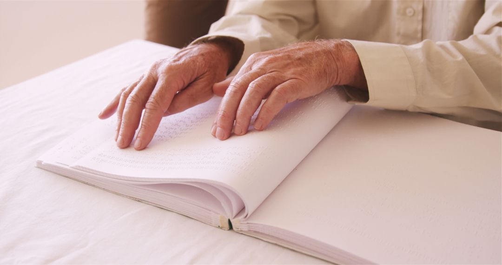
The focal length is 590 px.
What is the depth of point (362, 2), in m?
0.899
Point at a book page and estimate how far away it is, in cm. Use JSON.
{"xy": [227, 156], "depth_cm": 60.0}
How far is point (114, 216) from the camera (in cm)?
60.7
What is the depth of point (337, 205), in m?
0.587
